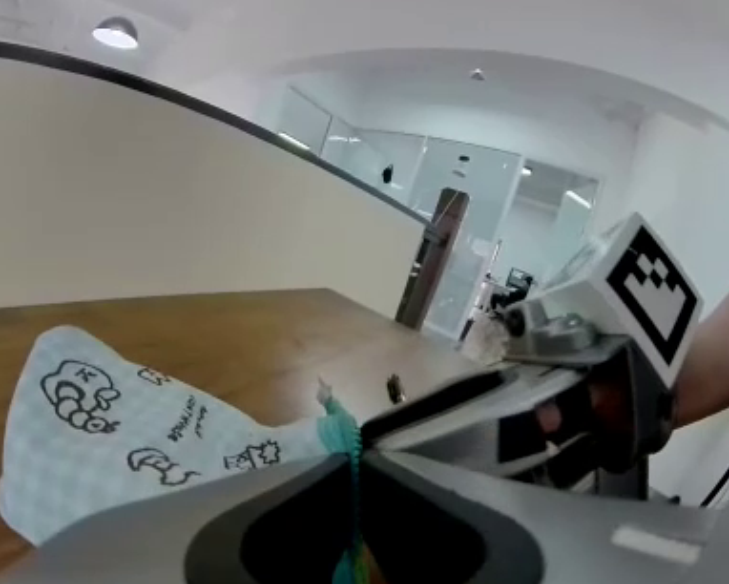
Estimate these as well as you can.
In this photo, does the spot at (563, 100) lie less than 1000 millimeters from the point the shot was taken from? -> No.
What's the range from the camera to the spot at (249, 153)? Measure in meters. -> 0.399 meters.
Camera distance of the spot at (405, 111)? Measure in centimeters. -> 370.2 centimeters.
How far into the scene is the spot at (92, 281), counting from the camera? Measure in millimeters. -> 268 millimeters.
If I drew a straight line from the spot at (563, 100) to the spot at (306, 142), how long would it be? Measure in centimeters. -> 331.0 centimeters.
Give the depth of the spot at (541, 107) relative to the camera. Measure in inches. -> 110.6 inches.
